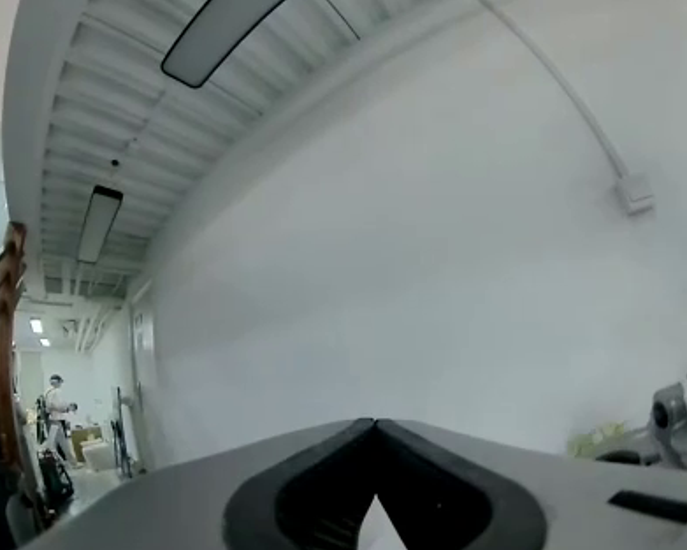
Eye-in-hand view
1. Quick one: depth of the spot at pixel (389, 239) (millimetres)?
approx. 824 mm
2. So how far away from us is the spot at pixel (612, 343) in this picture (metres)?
approx. 0.421 m
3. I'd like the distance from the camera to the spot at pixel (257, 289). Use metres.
approx. 1.207 m
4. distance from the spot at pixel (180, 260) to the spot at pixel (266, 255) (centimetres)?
approx. 111.4 cm
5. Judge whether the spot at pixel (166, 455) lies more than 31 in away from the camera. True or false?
true
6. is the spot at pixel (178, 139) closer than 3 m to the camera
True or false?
true
